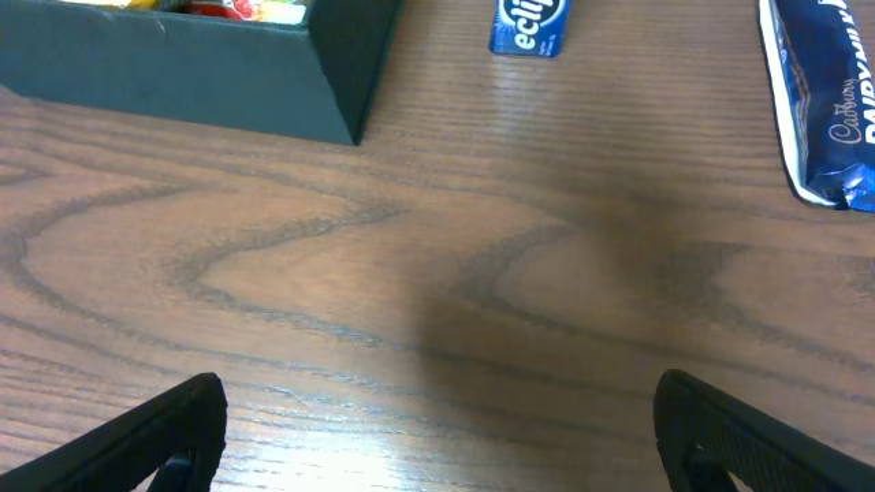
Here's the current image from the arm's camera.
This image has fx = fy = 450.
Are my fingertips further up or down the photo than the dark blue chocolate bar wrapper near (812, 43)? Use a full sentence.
The fingertips are further down in the photo.
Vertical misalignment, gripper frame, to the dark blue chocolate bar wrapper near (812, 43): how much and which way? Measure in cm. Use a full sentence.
The gripper's vertical error to the dark blue chocolate bar wrapper near (812, 43), expressed in its own frame, is 7.1 cm up.
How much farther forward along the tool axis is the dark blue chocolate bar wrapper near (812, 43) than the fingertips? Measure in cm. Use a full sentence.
Along where the gripper points, the separation between its tips and the dark blue chocolate bar wrapper near (812, 43) is 16.5 cm.
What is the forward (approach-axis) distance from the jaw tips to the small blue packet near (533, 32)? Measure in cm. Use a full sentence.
The small blue packet near (533, 32) lies ahead of the gripper tips, along the gripper axis, by 18.1 cm.
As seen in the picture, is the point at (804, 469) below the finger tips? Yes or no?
Yes.
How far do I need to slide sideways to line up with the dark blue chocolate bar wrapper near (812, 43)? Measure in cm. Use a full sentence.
With respect to the gripper tips, the lateral displacement of the dark blue chocolate bar wrapper near (812, 43) is 18.3 cm right.
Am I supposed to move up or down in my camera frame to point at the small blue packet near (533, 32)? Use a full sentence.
To be aimed dead at the small blue packet near (533, 32), I should move in my camera view up.
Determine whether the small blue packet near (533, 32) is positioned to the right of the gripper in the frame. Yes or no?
Yes
